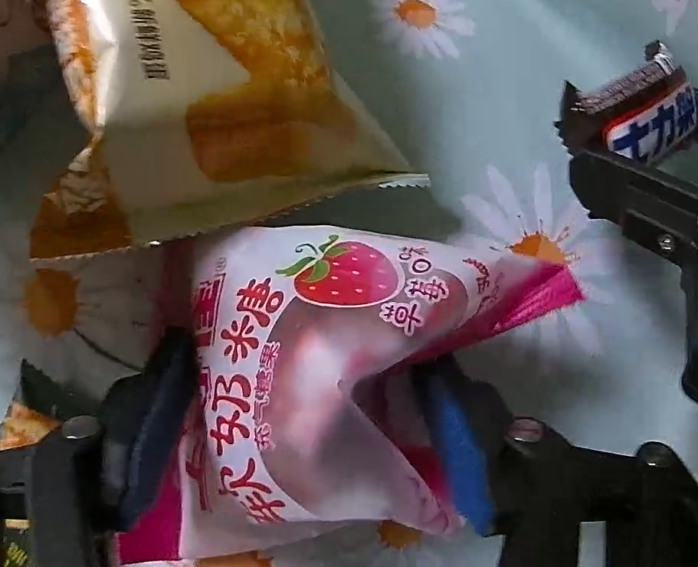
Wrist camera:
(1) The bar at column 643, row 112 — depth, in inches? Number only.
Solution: 4.4
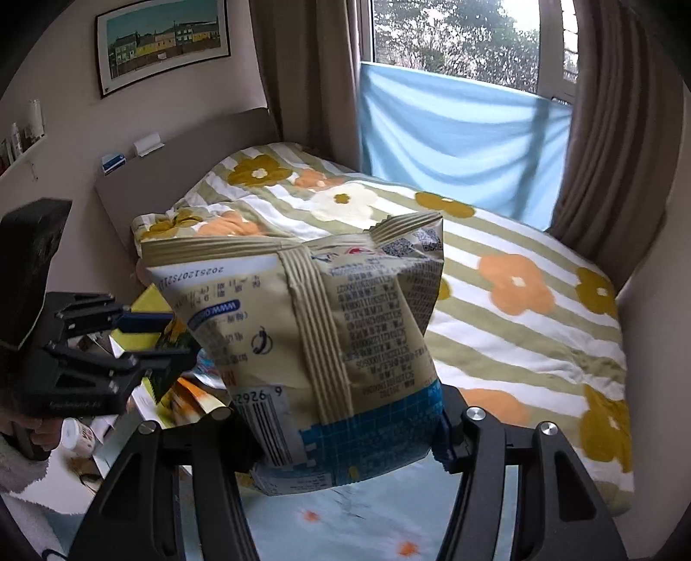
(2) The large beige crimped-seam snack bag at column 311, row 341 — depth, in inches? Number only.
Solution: 2.6
